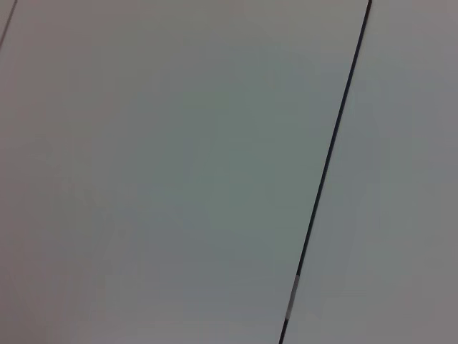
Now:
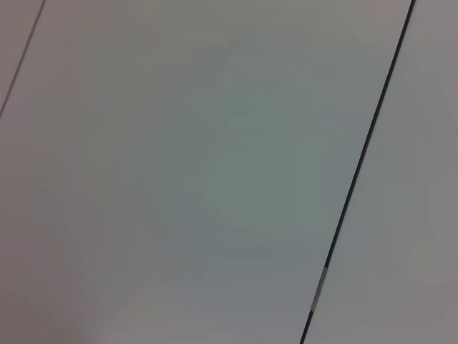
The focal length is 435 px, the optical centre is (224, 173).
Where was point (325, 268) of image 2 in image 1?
[297, 276]
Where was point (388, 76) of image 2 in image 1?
[347, 84]
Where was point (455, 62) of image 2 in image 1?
[410, 69]
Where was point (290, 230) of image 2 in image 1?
[262, 238]
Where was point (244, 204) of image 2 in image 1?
[216, 215]
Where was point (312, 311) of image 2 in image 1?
[287, 319]
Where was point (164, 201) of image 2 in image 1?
[136, 217]
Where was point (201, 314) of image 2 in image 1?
[178, 328]
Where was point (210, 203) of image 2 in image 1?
[182, 216]
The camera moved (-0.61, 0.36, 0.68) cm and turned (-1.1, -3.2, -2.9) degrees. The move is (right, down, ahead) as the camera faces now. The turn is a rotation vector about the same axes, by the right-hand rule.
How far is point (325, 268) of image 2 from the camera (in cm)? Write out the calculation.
Match in image 1: (297, 276)
Lens distortion: small
With the camera's turn undone = (297, 276) rotated by (1.1, 3.2, 2.9) degrees = (317, 272)
Shift in x = 317 - 325 = -8 px, too small to triangulate
Depth by eye ≈ 44.7 cm
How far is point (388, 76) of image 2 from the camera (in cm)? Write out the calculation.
Match in image 1: (347, 84)
Lens distortion: small
With the camera's turn undone = (347, 84) rotated by (1.1, 3.2, 2.9) degrees = (379, 81)
Shift in x = 379 - 388 = -9 px, too small to triangulate
Depth by eye ≈ 45.7 cm
